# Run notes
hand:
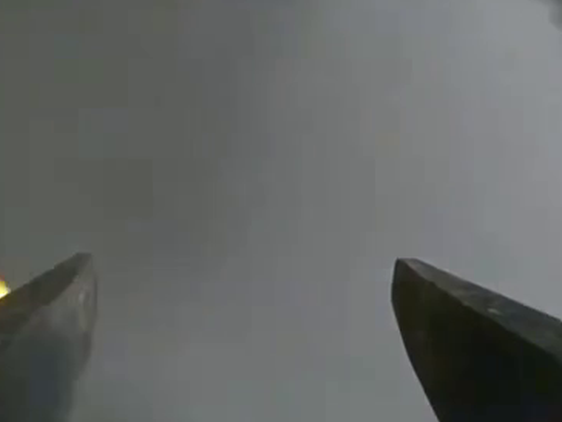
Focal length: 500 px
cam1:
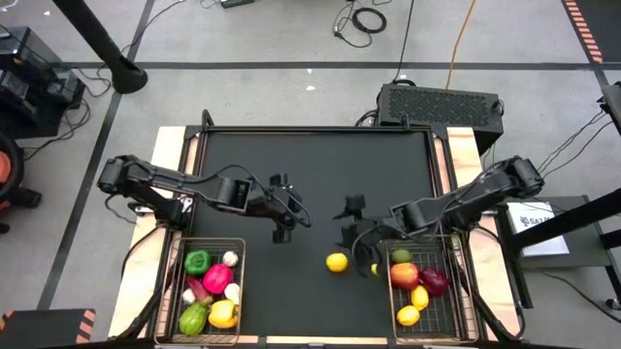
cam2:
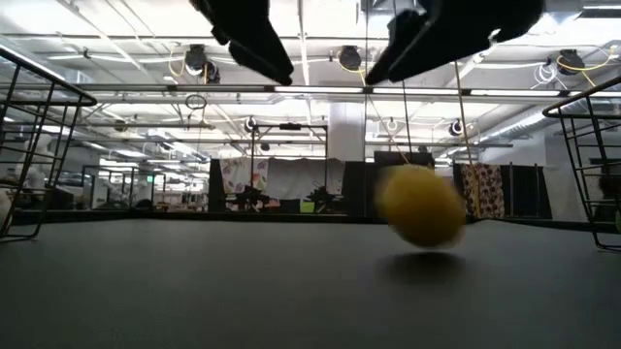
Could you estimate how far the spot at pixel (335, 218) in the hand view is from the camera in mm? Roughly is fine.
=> 332mm
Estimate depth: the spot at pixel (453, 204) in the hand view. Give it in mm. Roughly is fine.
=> 389mm
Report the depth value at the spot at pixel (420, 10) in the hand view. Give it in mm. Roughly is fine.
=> 472mm
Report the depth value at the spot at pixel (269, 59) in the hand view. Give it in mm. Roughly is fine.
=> 359mm
